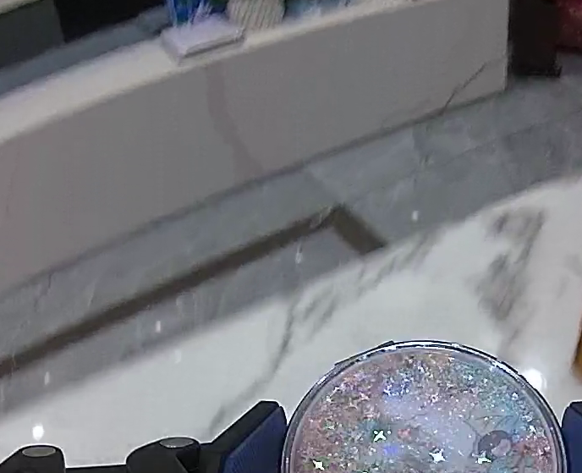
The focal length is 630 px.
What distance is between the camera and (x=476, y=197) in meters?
1.108

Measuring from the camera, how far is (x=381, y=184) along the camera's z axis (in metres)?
1.180

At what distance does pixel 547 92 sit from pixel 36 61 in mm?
1167

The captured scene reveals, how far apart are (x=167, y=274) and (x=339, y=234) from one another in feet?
1.007

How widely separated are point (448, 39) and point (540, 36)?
30.1cm

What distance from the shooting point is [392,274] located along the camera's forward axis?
0.430 metres

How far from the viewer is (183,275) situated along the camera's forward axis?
3.479ft

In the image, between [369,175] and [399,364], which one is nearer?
[399,364]

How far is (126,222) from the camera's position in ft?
3.784

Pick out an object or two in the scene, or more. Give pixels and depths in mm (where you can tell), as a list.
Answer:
- marble table (409, 281): 421 mm
- low white bench (170, 120): 1109 mm
- round glittery compact mirror (425, 464)

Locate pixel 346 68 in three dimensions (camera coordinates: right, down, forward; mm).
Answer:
(105, -340, 1232)

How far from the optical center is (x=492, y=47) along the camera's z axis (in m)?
1.377

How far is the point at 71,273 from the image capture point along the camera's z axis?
1118mm

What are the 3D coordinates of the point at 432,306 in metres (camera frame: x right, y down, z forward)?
(0.092, 0.046, 0.396)

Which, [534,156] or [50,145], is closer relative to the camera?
[50,145]

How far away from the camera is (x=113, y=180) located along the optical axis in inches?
43.45

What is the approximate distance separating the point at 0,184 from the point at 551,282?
919 millimetres

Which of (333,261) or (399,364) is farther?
(333,261)
